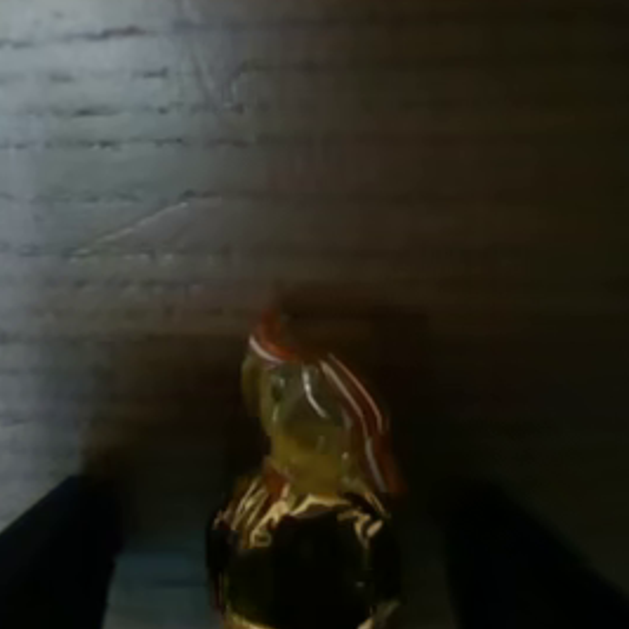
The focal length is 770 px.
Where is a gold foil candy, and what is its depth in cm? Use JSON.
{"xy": [300, 502], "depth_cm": 8.0}
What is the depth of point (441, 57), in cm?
8.3
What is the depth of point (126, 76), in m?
0.083
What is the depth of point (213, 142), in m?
0.085
